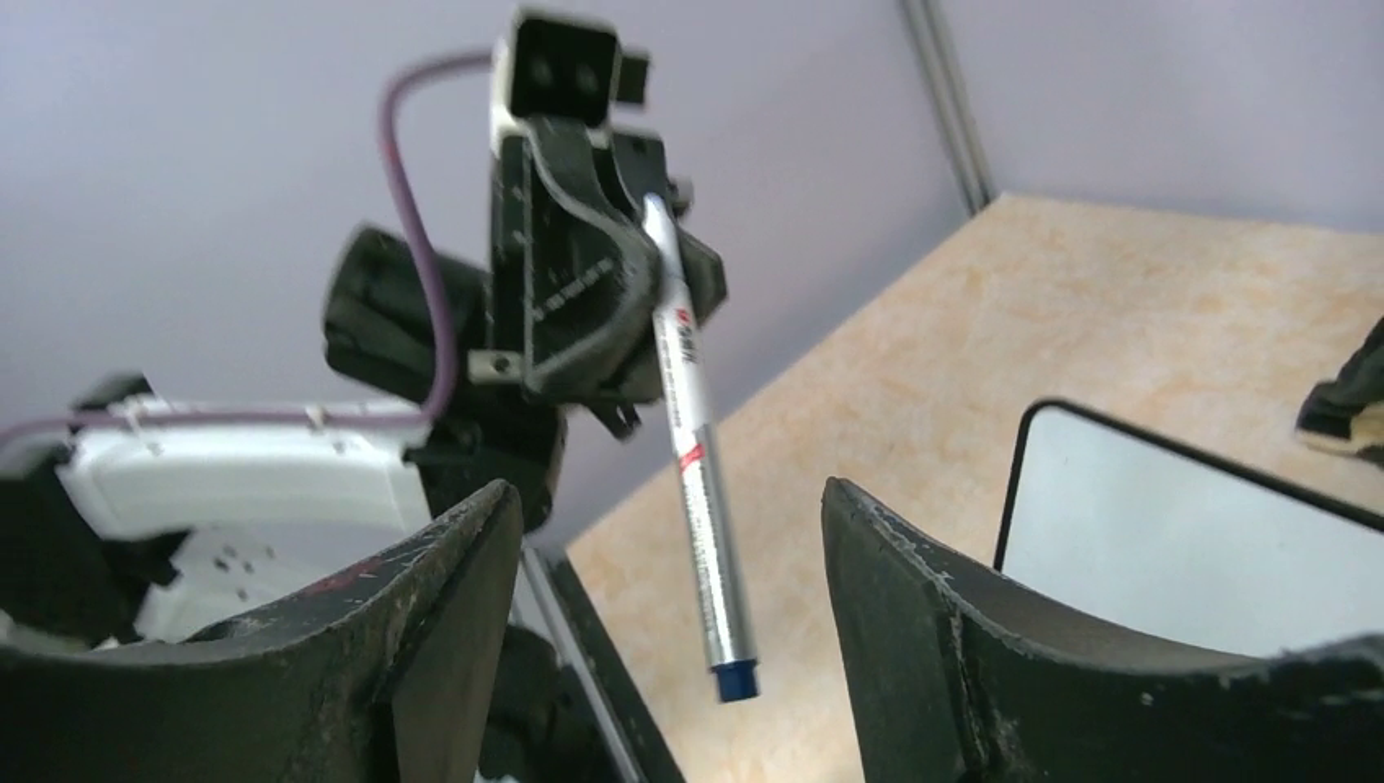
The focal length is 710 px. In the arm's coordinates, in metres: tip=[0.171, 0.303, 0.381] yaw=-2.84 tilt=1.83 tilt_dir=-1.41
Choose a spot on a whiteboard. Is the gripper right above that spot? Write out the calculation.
Whiteboard: at (1193, 550)
Spot straight below the gripper: (698, 529)
Offset right in the picture ≈ 0.141 m
Offset up in the picture ≈ 0.097 m, after correcting for the viewing angle (in raw pixels, the point is below the landing spot)
Picture right, in the arm's axes = (cos(yaw), sin(yaw)) = (cos(-2.84), sin(-2.84)) = (-0.955, -0.297)
Picture up, in the arm's axes = (-sin(yaw), cos(yaw)) = (0.297, -0.955)
Move = offset right · picture right + offset up · picture up = 0.141 · (-0.955, -0.297) + 0.097 · (0.297, -0.955) = (-0.106, -0.135) m
Goal = tip + move = (0.171, 0.303) + (-0.106, -0.135) = (0.065, 0.168) m
Length of the move = √((-0.106)² + (-0.135)²) = 0.172 m
Lined up (within 0.02 m)? 0.172 ≥ 0.02, so no
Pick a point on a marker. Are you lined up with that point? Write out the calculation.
Marker: at (728, 637)
Spot straight below the gripper: (698, 529)
Offset right in the picture ≈ 0.000 m
Offset up in the picture ≈ -0.019 m
Picture right, in the arm's axes = (cos(yaw), sin(yaw)) = (cos(-2.84), sin(-2.84)) = (-0.955, -0.297)
Picture up, in the arm's axes = (-sin(yaw), cos(yaw)) = (0.297, -0.955)
Move = offset right · picture right + offset up · picture up = 0.000 · (-0.955, -0.297) + (-0.019) · (0.297, -0.955) = (-0.006, 0.018) m
Goal = tip + move = (0.171, 0.303) + (-0.006, 0.018) = (0.165, 0.321) m
Length of the move = √((-0.006)² + 0.018²) = 0.019 m
Lined up (within 0.02 m)? 0.019 < 0.02, so yes
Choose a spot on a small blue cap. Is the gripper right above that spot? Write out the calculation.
Small blue cap: at (736, 684)
Spot straight below the gripper: (698, 529)
Offset right in the picture ≈ -0.002 m
Offset up in the picture ≈ -0.026 m
Picture right, in the arm's axes = (cos(yaw), sin(yaw)) = (cos(-2.84), sin(-2.84)) = (-0.955, -0.297)
Picture up, in the arm's axes = (-sin(yaw), cos(yaw)) = (0.297, -0.955)
Move = offset right · picture right + offset up · picture up = -0.002 · (-0.955, -0.297) + (-0.026) · (0.297, -0.955) = (-0.006, 0.025) m
Goal = tip + move = (0.171, 0.303) + (-0.006, 0.025) = (0.165, 0.328) m
Length of the move = √((-0.006)² + 0.025²) = 0.026 m
Lined up (within 0.02 m)? 0.026 ≥ 0.02, so no
